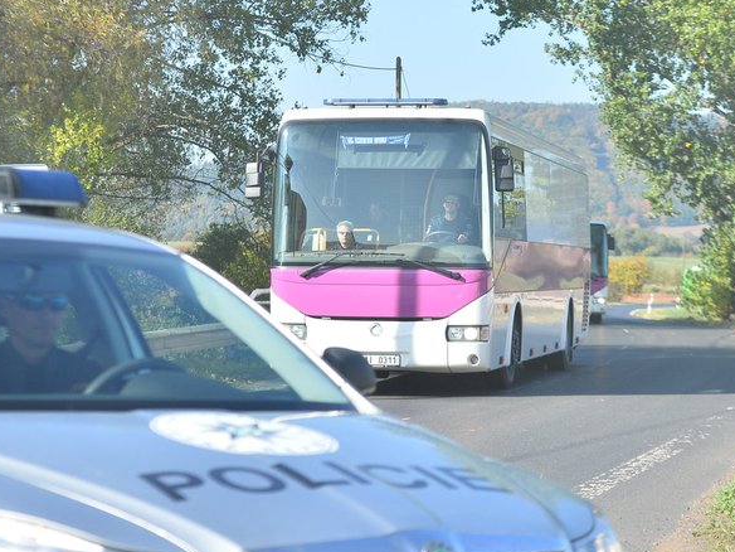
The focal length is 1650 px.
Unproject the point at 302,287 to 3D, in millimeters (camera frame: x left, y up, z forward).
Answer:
(744, -137, 18959)

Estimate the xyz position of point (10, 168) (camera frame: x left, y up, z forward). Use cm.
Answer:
(128, 39, 593)

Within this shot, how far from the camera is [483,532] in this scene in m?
3.74

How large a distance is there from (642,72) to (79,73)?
67.8 ft

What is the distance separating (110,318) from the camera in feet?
16.7

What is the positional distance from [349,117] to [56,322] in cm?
1453

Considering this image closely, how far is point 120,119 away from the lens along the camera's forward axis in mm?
32585

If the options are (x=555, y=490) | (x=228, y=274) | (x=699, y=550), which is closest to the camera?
(x=555, y=490)

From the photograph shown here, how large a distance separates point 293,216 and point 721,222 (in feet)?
105

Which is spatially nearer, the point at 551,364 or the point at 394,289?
the point at 394,289

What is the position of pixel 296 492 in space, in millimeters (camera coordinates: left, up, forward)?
(155, -470, 3610)

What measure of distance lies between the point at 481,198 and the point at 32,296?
14.4m

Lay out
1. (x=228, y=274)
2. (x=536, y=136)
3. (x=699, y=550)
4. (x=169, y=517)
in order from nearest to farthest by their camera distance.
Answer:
(x=169, y=517) < (x=699, y=550) < (x=536, y=136) < (x=228, y=274)

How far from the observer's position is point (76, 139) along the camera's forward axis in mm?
29372

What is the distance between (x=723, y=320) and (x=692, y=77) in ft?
28.0

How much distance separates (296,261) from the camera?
19.0 m

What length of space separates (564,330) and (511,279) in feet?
16.9

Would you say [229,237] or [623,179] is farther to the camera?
[623,179]

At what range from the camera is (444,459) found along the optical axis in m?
4.29

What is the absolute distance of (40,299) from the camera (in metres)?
4.71

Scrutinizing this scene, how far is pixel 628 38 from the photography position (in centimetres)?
4606

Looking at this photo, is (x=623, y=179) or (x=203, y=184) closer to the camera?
(x=203, y=184)

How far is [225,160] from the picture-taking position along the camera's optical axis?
40929 mm
